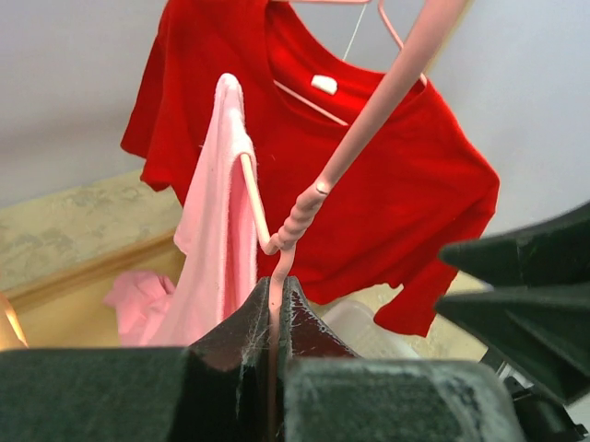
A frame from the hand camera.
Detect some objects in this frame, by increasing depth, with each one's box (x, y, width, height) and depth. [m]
pink cloth: [104, 74, 152, 272], 0.186 m
red shirt: [122, 0, 377, 336], 0.386 m

